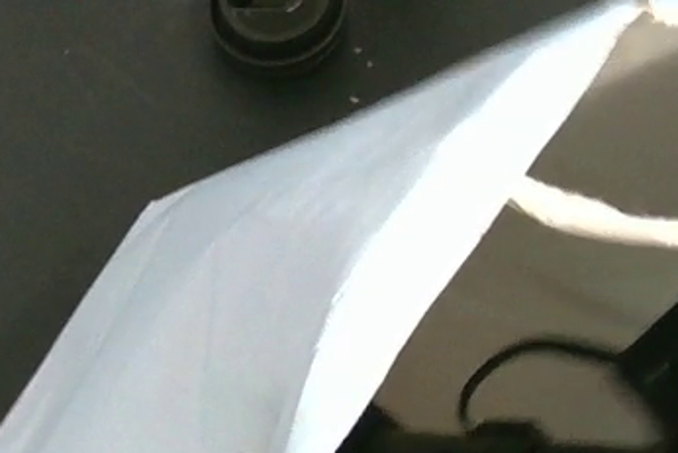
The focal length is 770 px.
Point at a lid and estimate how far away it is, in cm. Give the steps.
Pixel: (277, 8)
Edges: (212, 10), (343, 10)
Size in the image = 343 - 212 = 131 px
Physical size ≈ 8.1 cm
Depth = focal length · physical size / size in the image = 770 · 8.1 / 131 = 47.6 cm
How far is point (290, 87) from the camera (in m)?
0.492
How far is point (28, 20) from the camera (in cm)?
53.6
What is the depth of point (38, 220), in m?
0.457
